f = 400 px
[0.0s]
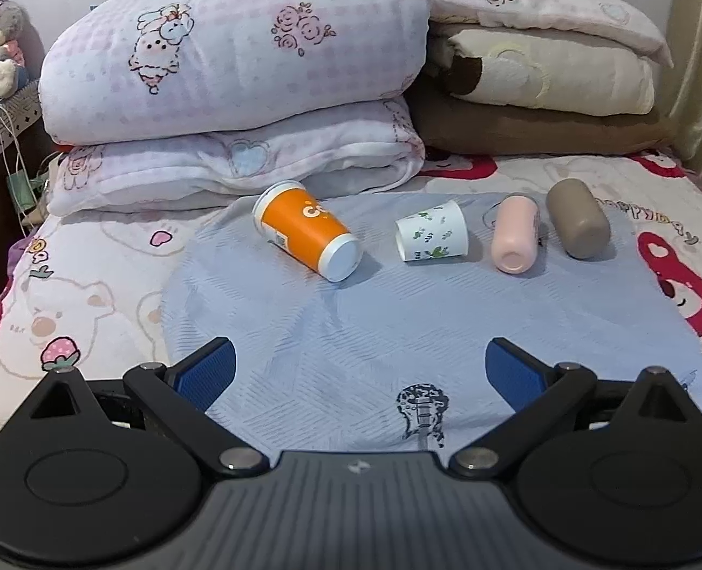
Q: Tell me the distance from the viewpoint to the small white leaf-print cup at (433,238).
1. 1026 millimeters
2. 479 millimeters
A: 2.
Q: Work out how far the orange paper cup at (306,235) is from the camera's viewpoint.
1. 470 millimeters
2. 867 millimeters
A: 1.
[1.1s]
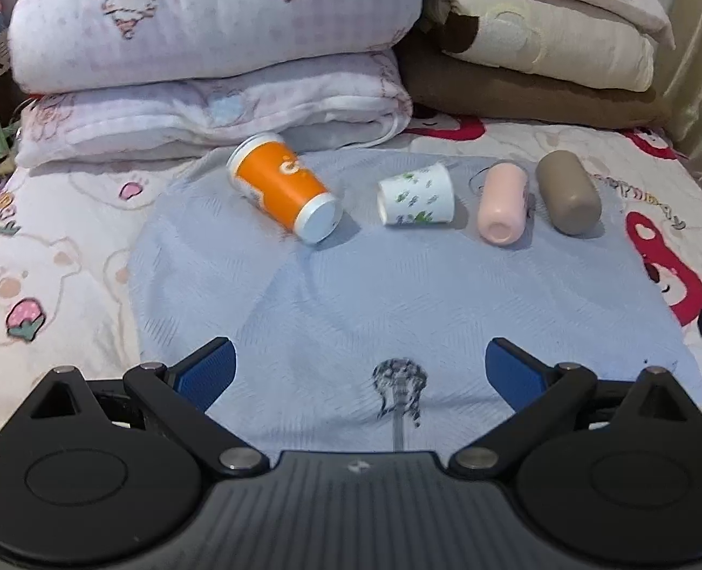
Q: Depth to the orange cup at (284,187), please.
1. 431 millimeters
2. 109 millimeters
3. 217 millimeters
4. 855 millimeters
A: 1.
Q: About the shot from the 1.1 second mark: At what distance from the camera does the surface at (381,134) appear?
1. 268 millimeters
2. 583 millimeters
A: 2.
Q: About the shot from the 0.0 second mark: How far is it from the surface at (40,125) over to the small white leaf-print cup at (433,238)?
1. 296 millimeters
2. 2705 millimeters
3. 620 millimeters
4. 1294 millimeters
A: 4.
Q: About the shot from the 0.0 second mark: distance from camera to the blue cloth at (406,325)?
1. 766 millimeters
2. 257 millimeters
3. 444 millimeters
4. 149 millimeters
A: 3.
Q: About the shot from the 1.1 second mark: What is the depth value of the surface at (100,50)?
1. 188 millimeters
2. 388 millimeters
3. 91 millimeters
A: 2.
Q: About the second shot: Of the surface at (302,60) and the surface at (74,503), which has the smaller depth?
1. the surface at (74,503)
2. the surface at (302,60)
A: 1.
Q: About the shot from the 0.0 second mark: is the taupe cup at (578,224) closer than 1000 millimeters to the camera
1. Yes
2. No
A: 1.
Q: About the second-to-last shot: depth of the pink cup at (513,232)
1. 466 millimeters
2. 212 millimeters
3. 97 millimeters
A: 1.
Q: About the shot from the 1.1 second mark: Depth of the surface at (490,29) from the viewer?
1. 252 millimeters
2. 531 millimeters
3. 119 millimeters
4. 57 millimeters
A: 2.
